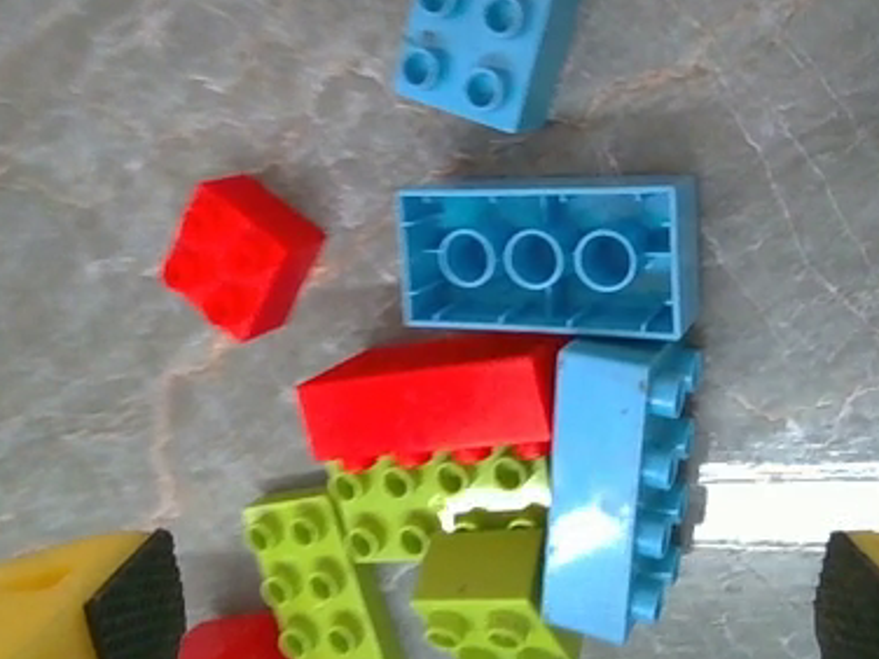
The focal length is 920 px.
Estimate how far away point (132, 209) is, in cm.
27.2
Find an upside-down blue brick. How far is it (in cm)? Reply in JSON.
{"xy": [543, 255], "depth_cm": 20.1}
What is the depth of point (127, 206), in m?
0.273
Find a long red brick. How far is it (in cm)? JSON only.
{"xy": [426, 398], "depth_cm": 20.3}
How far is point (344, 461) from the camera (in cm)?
22.0
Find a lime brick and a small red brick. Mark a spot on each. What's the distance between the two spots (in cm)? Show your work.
Lime brick: pixel (326, 594), depth ≈ 25.3 cm
Small red brick: pixel (241, 253), depth ≈ 23.5 cm
Offset in the image plane ≈ 9.7 cm
Depth offset = 25.3 - 23.5 = 1.8 cm
Total distance = sqrt(offset in the image plane^2 + depth offset^2) = sqrt(9.7^2 + 1.8^2) = 9.9 cm
